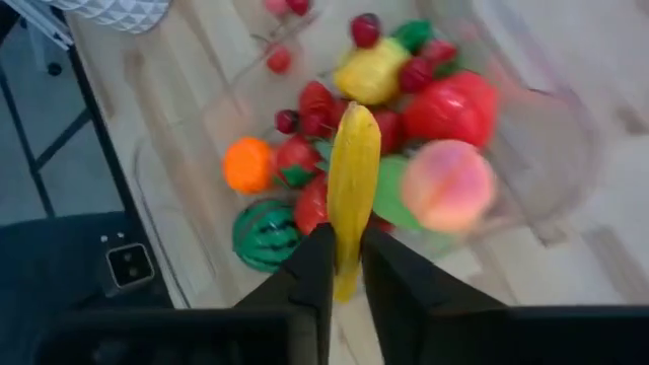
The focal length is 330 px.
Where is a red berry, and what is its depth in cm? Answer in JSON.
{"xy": [366, 23], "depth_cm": 22.2}
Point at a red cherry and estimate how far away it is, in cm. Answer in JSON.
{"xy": [278, 62], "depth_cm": 29.8}
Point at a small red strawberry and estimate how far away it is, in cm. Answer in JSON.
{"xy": [416, 72], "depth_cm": 22.4}
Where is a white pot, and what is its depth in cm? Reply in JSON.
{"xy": [132, 15], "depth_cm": 35.0}
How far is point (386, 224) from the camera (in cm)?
25.7
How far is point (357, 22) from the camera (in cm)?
22.5
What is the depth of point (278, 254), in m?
0.257
